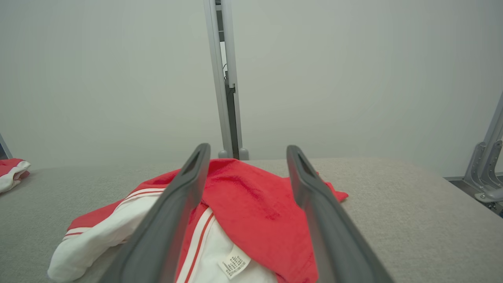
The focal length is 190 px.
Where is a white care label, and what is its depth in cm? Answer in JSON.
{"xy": [233, 264], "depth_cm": 20.0}
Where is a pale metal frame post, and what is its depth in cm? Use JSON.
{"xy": [210, 15], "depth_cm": 61.0}
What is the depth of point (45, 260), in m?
0.225
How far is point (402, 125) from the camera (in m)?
0.731
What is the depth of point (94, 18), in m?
0.623
